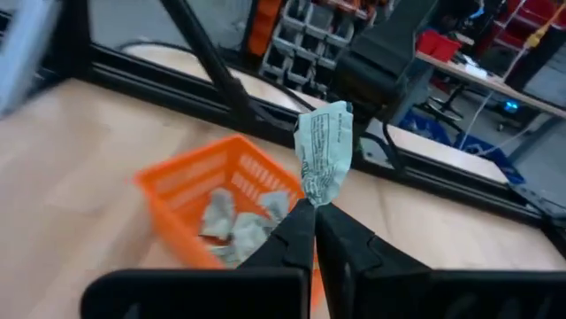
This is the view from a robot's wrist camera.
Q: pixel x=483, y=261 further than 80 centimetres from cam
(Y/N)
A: N
